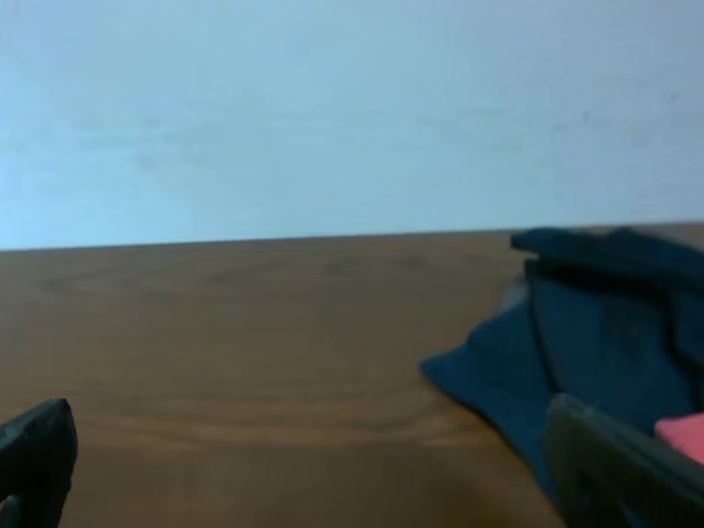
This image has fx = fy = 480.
How far is the navy cloth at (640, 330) beyond where the jaws currently end, along the gripper axis?
Options: 75.3 centimeters | 20.0 centimeters | 146.0 centimeters | 38.8 centimeters
Answer: 20.0 centimeters
Relative to the gripper, is the navy cloth on the left?
Options: Yes | No
Answer: No
